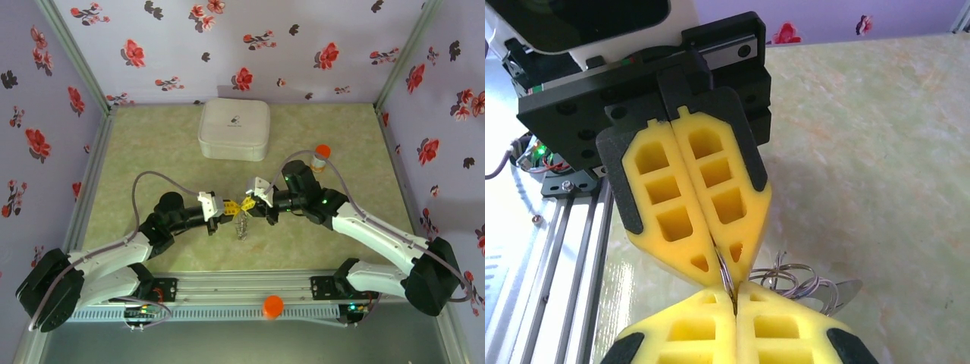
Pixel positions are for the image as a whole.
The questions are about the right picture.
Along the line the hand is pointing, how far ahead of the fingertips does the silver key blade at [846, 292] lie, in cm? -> 14.5 cm
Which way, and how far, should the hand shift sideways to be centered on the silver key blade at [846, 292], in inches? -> 4.4 in right
